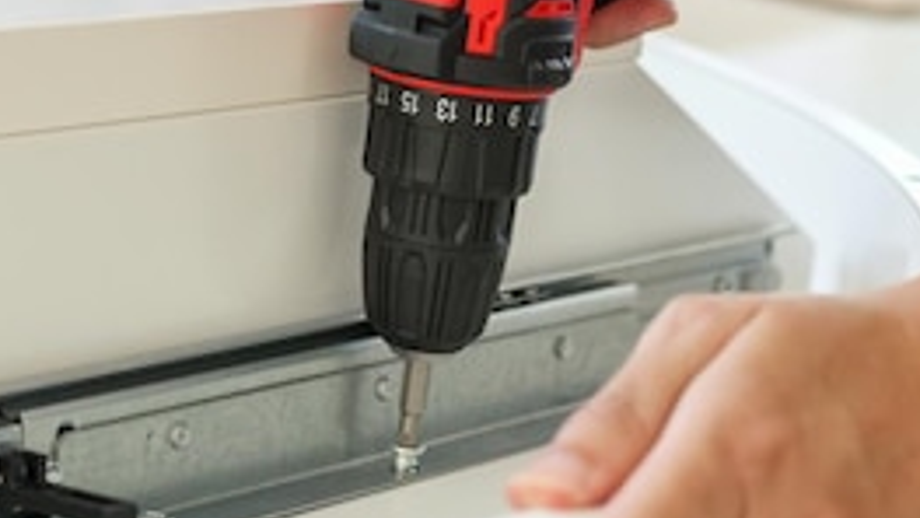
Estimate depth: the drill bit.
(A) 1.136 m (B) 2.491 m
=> A
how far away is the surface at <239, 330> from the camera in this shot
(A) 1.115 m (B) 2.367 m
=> A
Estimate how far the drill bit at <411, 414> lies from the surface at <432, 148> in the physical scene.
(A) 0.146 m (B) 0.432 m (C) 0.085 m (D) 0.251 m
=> C
